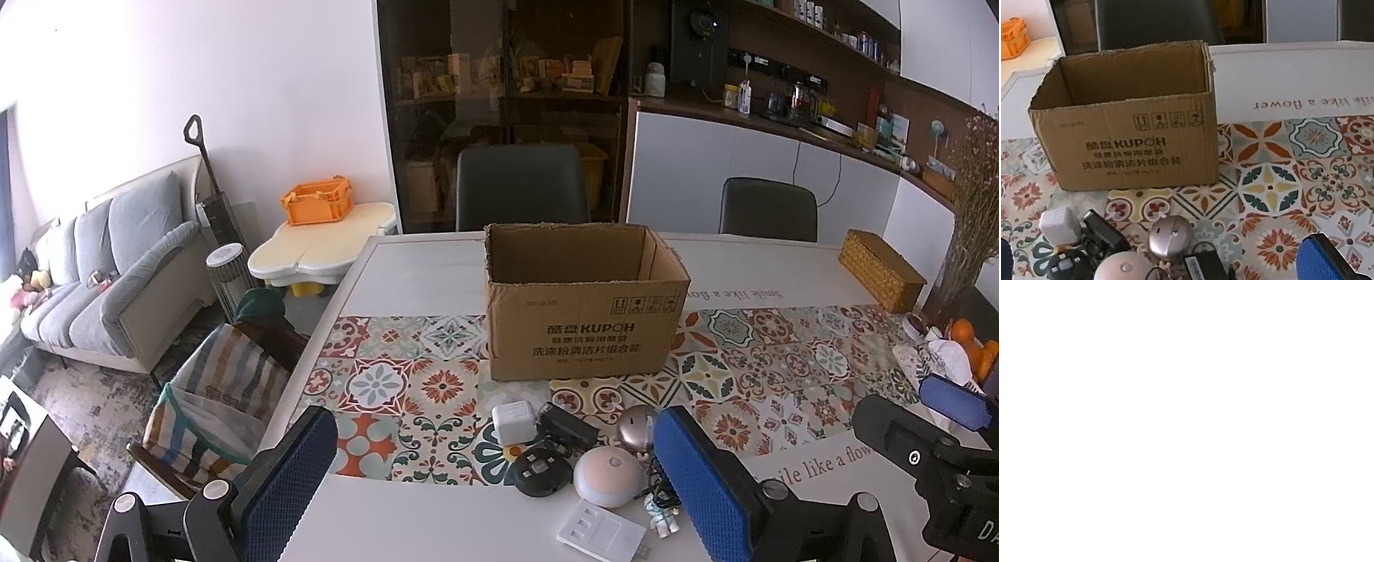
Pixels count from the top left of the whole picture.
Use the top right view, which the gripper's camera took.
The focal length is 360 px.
What's the grasp width for the metal bell seen at [1170, 240]?
Options: 1.1 in | 0.6 in | 2.0 in
-> 2.0 in
How wide is the open cardboard box seen at [1129, 122], so I know how far to open the claw?
Options: 9.1 in | 50.0 in | 16.0 in | 28.3 in
-> 9.1 in
How far off is the metal bell seen at [1170, 240] from the white cube plug seen at [1058, 226]?
Options: 1.7 in | 3.1 in | 5.5 in
-> 5.5 in
Looking at this photo, what's the depth of the metal bell seen at [1170, 240]?
Options: 15.6 in | 10.8 in
-> 15.6 in
